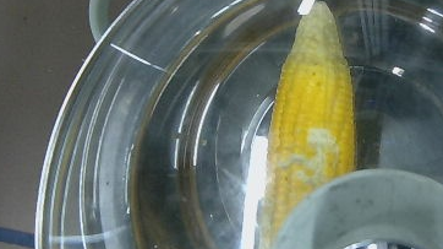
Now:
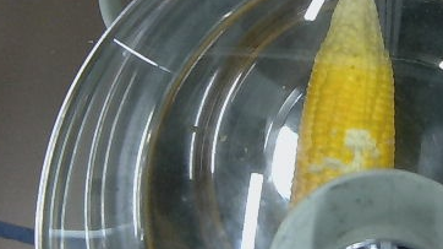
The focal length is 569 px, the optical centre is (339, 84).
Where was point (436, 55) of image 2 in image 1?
[388, 61]
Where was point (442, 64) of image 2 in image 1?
[394, 69]
